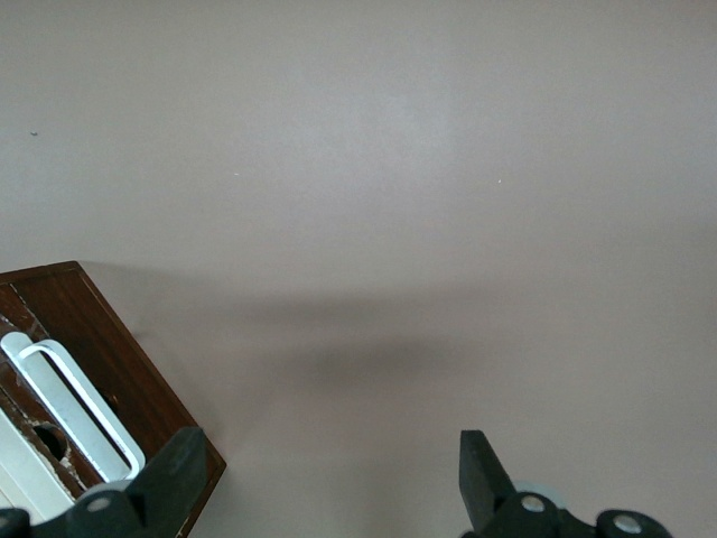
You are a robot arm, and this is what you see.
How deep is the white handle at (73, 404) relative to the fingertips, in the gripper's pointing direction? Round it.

26 cm

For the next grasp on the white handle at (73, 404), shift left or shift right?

Left

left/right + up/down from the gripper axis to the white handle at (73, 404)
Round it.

28 cm to the left; 12 cm down

